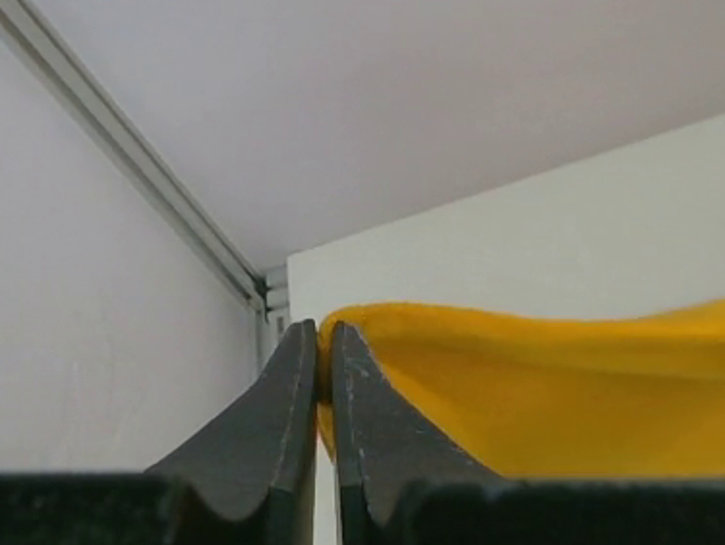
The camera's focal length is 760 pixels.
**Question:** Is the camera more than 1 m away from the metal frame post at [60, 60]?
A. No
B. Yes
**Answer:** A

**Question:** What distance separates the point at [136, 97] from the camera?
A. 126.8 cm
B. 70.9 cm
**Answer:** B

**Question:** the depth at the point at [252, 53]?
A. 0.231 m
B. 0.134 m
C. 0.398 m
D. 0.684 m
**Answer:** D

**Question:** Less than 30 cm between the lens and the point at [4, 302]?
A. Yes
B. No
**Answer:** B

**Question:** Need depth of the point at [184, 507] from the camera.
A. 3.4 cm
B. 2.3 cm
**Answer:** A

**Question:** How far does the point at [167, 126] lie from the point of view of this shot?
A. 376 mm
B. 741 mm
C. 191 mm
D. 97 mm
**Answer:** B

